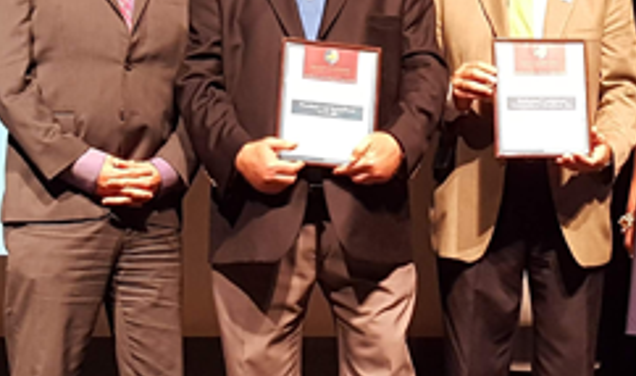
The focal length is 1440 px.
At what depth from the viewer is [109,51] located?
311 centimetres

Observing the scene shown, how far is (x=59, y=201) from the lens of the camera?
306 cm

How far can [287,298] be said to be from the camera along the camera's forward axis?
307cm

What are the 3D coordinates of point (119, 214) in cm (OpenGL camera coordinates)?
(-42, -6, -310)

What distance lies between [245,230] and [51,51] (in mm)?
561

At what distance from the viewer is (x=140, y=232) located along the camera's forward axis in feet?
10.3

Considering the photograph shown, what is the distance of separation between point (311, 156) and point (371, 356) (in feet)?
1.50

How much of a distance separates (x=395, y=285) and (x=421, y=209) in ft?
13.9

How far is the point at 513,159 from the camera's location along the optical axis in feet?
10.5

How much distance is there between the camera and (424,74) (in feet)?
10.2

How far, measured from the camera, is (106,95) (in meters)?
3.10

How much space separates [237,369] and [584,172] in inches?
34.1

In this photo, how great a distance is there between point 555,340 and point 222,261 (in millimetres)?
778

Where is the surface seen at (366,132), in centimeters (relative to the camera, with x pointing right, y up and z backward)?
(10, 11, -300)

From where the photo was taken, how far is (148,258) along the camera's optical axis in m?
3.15

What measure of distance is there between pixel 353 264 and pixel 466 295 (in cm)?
35

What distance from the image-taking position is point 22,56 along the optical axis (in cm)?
308

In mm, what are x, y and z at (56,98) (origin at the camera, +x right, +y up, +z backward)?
(-544, 187, -3089)
